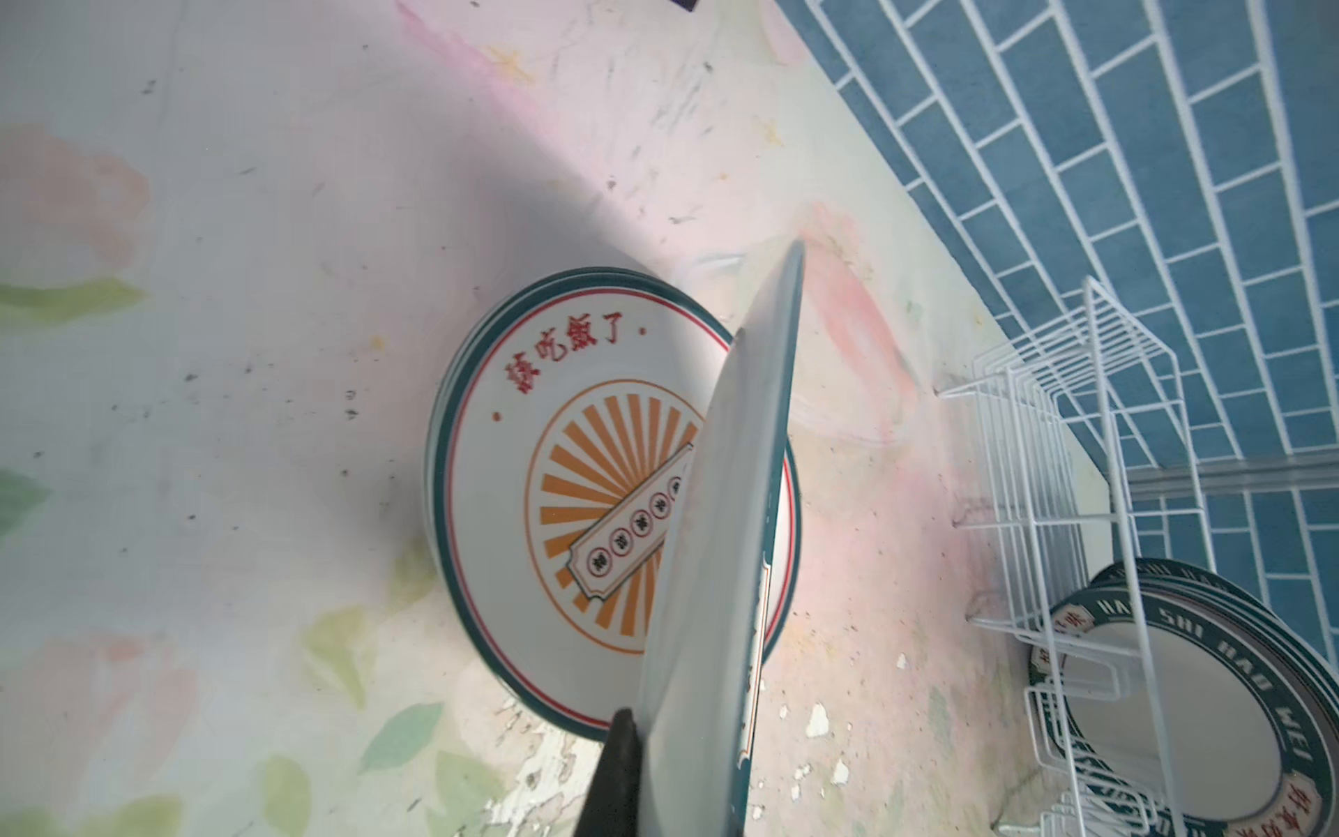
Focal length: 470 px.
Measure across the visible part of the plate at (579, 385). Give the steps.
True size: about 14.8 cm
Edges: (502, 679), (610, 269)
Apparent size = sqrt((610 - 502)^2 + (679 - 269)^2) = 424 px
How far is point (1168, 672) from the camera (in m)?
0.359
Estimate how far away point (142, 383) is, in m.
0.138
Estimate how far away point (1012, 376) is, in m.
0.540
